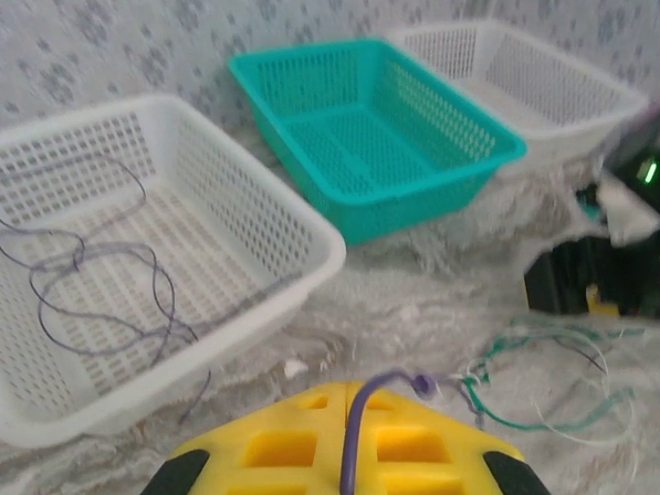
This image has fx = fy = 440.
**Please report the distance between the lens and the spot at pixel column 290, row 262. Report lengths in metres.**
0.420 m

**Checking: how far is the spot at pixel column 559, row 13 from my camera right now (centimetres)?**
70.4 cm

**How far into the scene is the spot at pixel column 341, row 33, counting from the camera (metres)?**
0.706 m

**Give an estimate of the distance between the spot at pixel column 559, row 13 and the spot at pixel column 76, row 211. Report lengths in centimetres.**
78.7 cm

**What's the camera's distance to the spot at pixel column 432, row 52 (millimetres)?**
766 mm

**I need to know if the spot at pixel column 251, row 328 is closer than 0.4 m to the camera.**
yes

